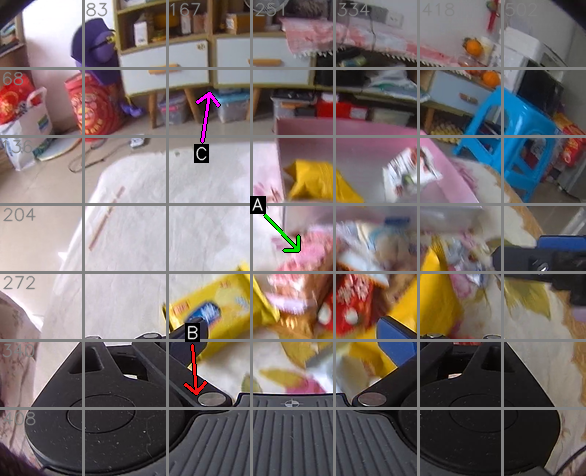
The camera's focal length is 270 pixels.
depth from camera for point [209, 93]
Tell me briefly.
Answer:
The photo places point [209, 93] at a depth of 1.008 m.
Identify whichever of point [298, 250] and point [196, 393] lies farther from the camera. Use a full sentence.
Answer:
Of point [298, 250] and point [196, 393], the one farther from the camera is point [298, 250].
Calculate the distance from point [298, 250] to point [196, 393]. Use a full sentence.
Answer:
The vector from point [298, 250] to point [196, 393] has a length of 0.190 m.
